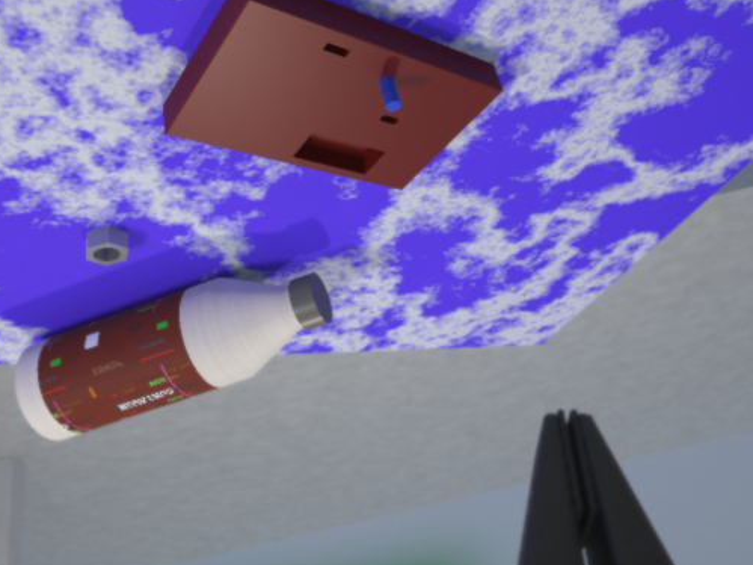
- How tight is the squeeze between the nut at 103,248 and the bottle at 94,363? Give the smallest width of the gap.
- around 4.3 cm
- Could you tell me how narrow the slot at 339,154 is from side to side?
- around 1.8 cm
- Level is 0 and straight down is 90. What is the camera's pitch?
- around 27°
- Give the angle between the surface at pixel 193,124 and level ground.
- around 0°
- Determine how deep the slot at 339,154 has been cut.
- around 1.0 cm
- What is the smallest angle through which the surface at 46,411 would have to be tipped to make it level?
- around 41°
